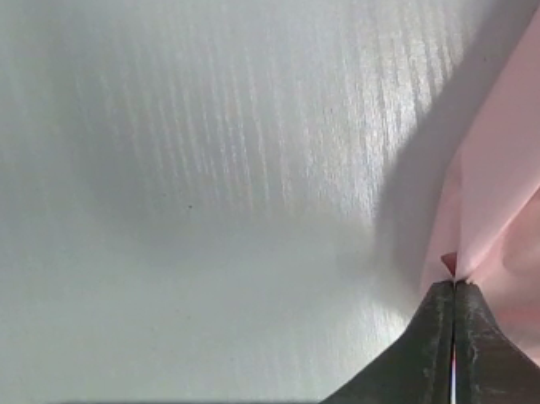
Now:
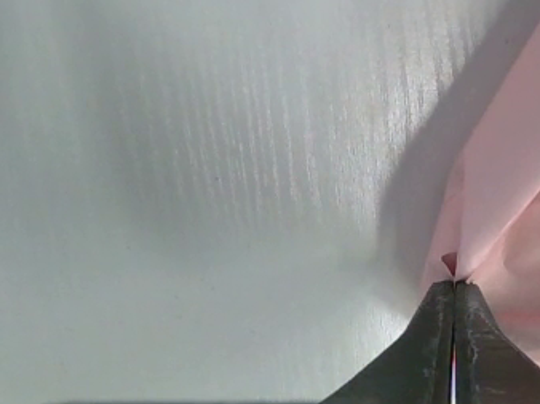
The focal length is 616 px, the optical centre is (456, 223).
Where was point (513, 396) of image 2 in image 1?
on the gripper
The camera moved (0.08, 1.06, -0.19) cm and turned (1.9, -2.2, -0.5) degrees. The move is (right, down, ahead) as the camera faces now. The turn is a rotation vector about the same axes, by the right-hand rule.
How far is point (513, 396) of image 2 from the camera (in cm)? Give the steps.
Same point in image 1: it moves with the camera, so can't triangulate
Depth ≈ 8.1 cm
